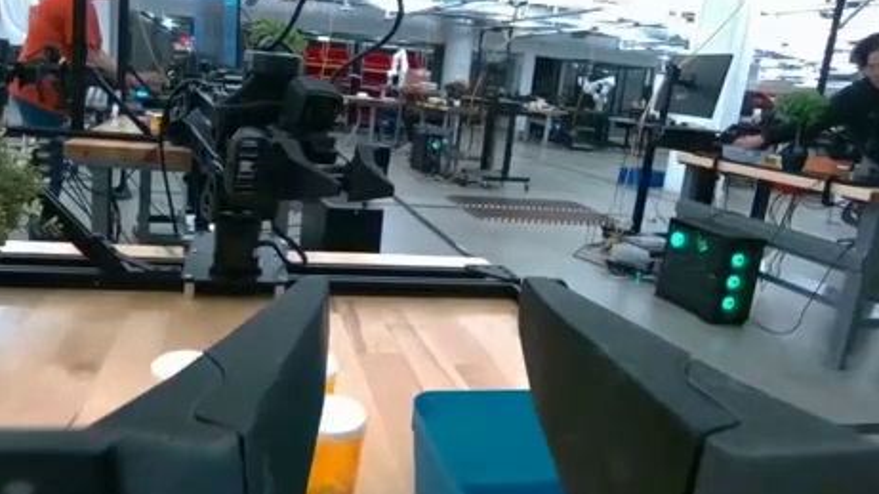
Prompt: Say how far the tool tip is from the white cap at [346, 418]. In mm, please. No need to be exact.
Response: 291

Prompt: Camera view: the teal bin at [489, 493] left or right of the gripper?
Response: right

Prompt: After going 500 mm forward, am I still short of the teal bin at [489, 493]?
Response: no

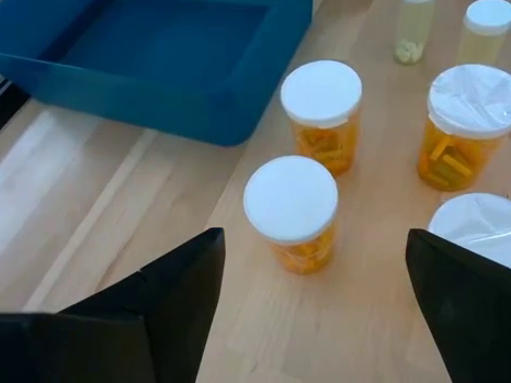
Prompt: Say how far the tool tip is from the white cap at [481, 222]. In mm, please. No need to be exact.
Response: 81

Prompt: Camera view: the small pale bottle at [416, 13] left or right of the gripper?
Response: right

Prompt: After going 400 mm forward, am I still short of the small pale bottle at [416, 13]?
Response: no

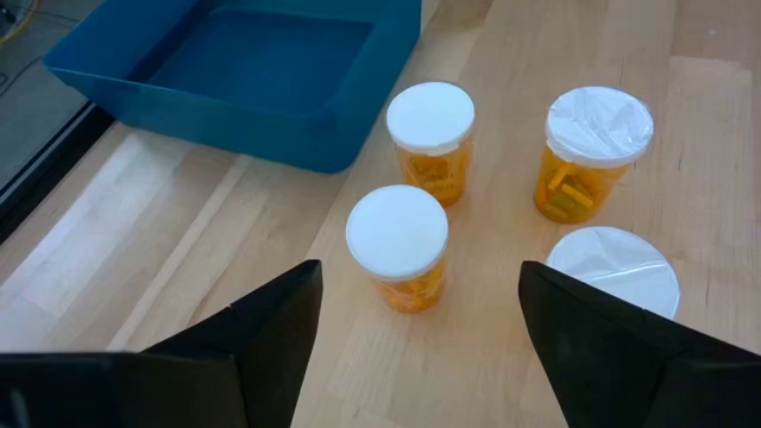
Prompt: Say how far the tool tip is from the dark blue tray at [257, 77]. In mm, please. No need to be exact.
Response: 303

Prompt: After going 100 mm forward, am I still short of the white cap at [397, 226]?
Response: no

